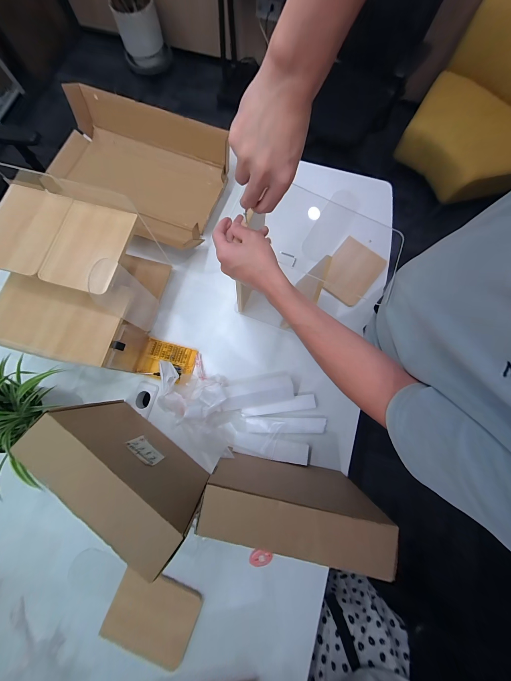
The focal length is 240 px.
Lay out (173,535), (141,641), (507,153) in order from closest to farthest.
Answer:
(173,535) → (141,641) → (507,153)

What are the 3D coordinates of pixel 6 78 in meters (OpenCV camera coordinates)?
(-1.721, -1.809, 1.640)

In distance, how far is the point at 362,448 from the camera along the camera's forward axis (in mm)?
1317

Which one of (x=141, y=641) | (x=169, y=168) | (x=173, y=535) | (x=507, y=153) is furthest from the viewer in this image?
(x=507, y=153)

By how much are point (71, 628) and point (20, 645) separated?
120 millimetres

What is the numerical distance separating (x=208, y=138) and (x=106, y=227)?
0.49 meters

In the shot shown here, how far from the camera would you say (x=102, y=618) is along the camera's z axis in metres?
0.52

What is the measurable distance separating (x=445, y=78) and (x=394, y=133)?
0.36 meters

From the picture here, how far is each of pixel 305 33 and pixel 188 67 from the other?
2541mm

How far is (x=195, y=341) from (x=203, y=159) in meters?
0.63

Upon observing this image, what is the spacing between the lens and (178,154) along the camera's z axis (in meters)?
0.83

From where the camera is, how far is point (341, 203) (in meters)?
0.84

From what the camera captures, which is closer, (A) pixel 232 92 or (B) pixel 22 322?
(B) pixel 22 322

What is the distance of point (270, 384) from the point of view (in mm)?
662

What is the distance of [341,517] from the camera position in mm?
384

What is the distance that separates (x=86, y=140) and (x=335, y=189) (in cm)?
89.6

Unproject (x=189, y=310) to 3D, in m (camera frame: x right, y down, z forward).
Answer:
(-0.211, -0.095, 0.753)

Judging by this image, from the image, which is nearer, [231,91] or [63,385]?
[63,385]

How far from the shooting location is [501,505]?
193mm

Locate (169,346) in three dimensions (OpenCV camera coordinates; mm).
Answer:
(-255, 18, 703)

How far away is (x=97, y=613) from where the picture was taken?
0.53m

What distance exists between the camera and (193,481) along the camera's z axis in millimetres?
577

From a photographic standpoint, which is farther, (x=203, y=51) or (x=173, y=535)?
(x=203, y=51)
